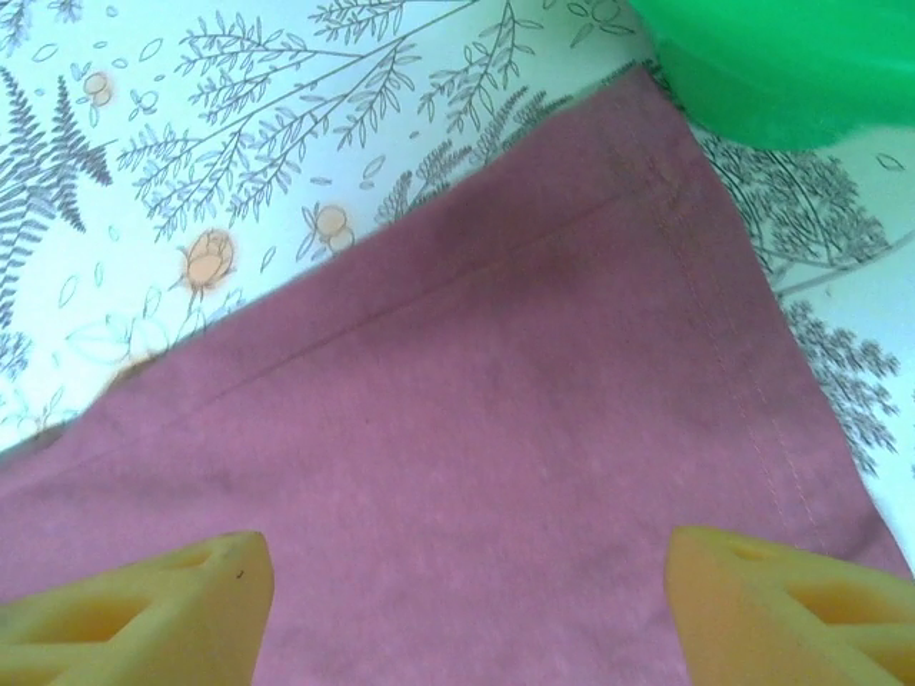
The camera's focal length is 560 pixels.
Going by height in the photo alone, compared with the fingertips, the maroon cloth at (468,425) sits higher.
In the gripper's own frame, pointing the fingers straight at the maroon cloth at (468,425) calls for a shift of 0.001 m to the right and 0.021 m down.
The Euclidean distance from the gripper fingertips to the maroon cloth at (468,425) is 0.073 m.
